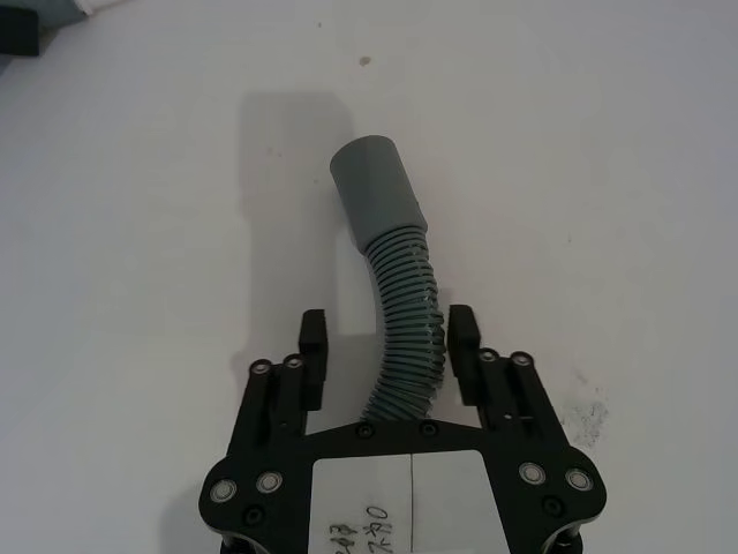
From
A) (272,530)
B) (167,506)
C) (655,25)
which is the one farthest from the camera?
(655,25)

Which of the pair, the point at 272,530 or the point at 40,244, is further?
the point at 40,244

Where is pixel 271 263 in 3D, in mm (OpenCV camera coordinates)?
(-37, -5, 169)

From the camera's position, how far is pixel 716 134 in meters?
0.185

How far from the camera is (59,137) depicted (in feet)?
0.586

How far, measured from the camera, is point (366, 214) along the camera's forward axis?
16.7 centimetres

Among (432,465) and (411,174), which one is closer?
(432,465)

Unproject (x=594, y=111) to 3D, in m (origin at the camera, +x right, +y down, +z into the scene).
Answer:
(0.092, -0.068, 0.185)

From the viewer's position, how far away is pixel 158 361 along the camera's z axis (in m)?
0.162

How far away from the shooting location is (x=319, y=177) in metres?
0.176

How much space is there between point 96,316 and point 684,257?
224 mm

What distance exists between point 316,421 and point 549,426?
0.076 metres

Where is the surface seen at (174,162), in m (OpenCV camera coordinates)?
(-0.077, -0.045, 0.177)

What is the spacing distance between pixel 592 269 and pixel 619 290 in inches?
0.51

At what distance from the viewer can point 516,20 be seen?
7.57 inches

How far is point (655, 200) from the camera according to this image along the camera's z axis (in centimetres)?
17.8

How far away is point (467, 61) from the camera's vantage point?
188 mm

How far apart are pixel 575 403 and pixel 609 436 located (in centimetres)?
1.6

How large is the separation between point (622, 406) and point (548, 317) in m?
0.041

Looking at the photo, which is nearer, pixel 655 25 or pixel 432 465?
pixel 432 465

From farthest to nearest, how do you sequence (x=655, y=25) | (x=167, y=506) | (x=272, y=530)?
(x=655, y=25)
(x=167, y=506)
(x=272, y=530)

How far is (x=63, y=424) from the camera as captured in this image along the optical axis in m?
0.157

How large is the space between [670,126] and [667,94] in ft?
0.049
